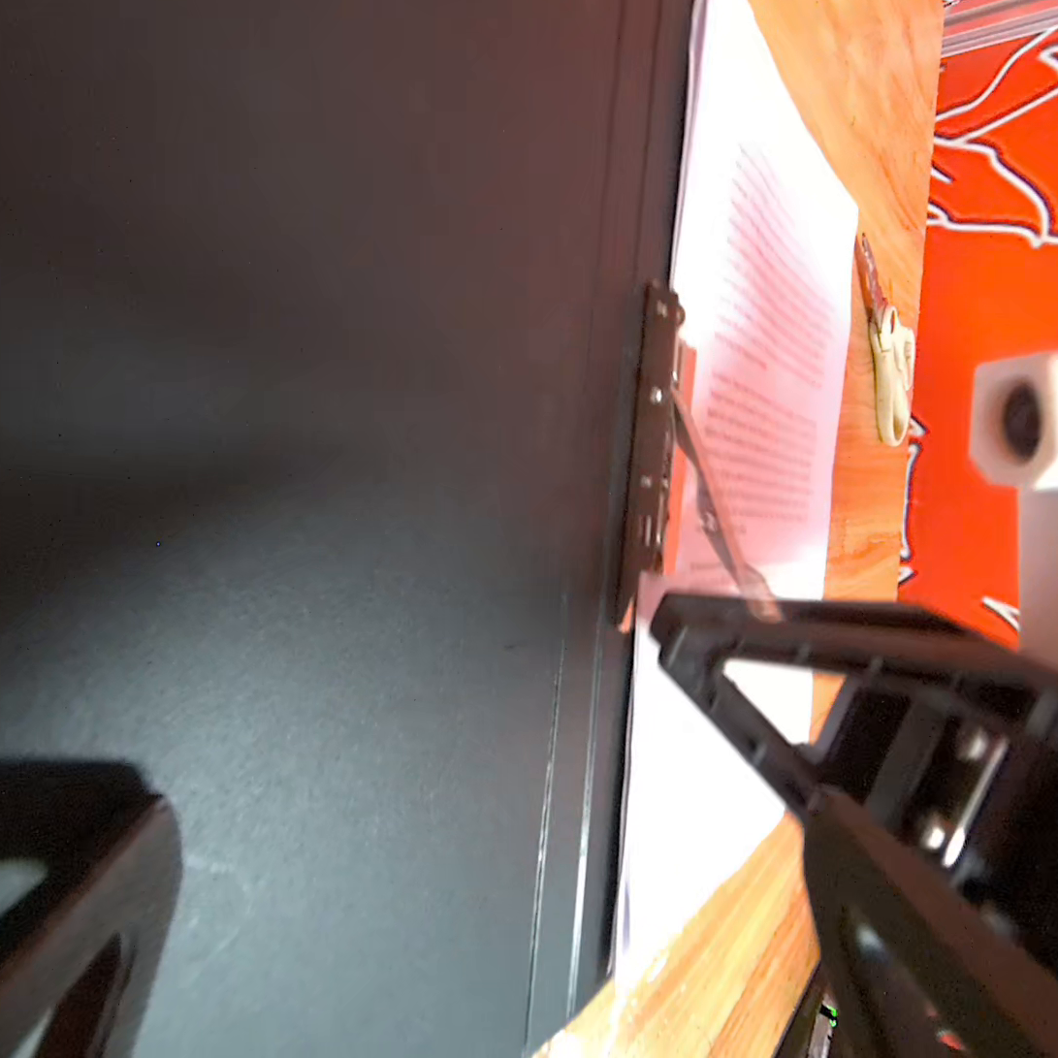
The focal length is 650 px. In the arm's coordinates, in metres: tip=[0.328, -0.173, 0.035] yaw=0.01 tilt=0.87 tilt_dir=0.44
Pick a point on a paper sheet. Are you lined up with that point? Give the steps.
Paper sheet: pixel (767, 207)
Going straight down, the gripper lands at: (330, 742)
Error right in the picture ≈ 0.221 m
Error up in the picture ≈ 0.121 m
Picture right, in the arm's axes = (cos(yaw), sin(yaw)) = (cos(0.01), sin(0.01)) = (1.000, 0.010)
Picture up, in the arm's axes = (-sin(yaw), cos(yaw)) = (-0.010, 1.000)
Move = error right × picture right + error up × picture up = 0.221 × (1.000, 0.010) + 0.121 × (-0.010, 1.000) = (0.220, 0.123) m
Goal = tip + move = (0.328, -0.173) + (0.220, 0.123) = (0.548, -0.050) m
Length of the move = √(0.220² + 0.123²) = 0.252 m
Lined up (within 0.02 m)? 0.252 ≥ 0.02, so no
